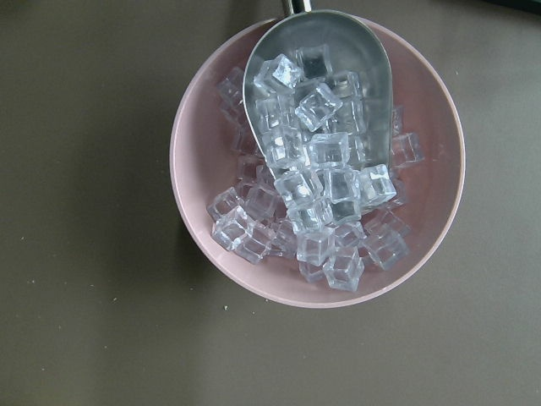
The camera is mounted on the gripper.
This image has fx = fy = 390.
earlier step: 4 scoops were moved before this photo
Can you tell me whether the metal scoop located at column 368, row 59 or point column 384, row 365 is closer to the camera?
metal scoop located at column 368, row 59

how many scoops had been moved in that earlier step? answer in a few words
4 scoops

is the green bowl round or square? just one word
pink

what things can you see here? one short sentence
there's a pink bowl of clear ice-like cubes with a metal scoop in it, on a brownish-grey surface.

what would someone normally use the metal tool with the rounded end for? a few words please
scooping up loose items

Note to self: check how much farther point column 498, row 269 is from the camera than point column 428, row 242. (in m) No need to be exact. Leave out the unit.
0.09

